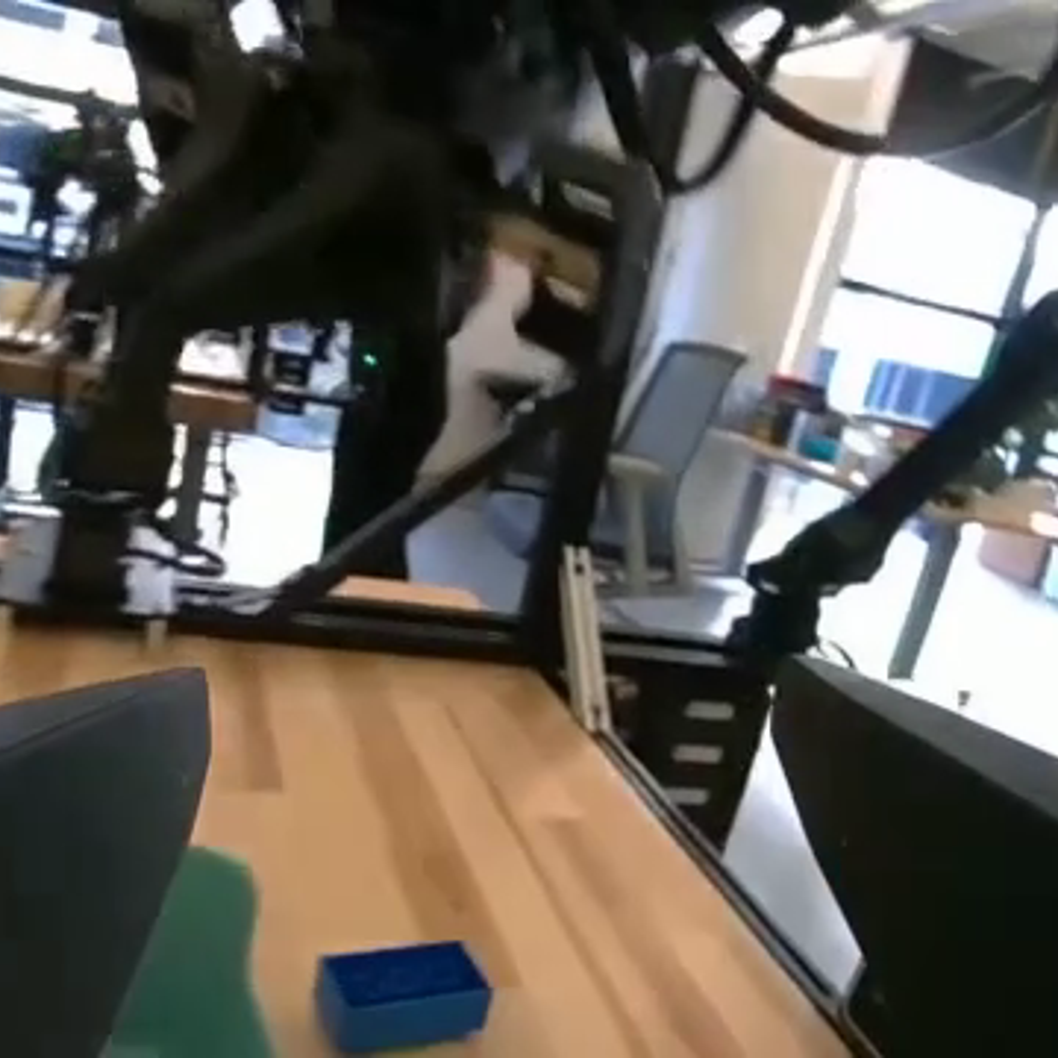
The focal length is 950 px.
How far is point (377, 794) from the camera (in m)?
0.55
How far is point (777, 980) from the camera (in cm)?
45.8
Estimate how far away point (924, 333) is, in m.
4.87
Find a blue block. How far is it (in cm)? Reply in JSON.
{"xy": [404, 997], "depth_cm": 38.1}
